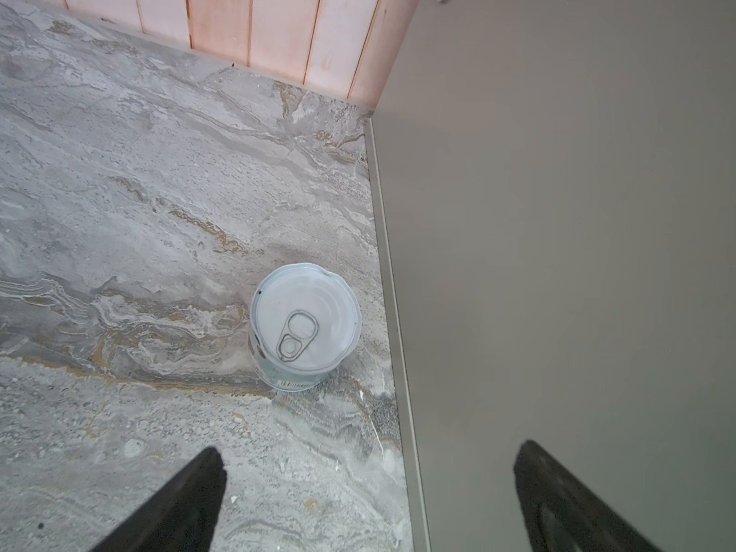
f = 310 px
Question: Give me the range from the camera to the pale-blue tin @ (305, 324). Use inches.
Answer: 8.1 inches.

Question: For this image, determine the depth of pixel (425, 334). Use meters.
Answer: 0.245 meters.

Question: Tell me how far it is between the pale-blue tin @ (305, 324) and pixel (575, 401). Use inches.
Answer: 6.0 inches.

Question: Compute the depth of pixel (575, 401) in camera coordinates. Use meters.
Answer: 0.132 meters.

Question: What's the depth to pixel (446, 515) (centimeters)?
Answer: 20.3 centimeters.

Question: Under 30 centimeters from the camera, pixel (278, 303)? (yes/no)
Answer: Yes.

